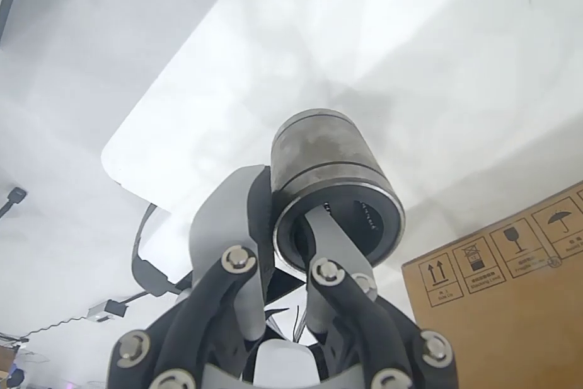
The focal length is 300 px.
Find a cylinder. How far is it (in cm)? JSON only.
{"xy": [321, 161], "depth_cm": 12.5}
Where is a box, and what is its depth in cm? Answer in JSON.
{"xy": [577, 311], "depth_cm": 20.5}
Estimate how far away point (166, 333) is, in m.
0.076
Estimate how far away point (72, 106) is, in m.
0.870
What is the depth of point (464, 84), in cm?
18.2
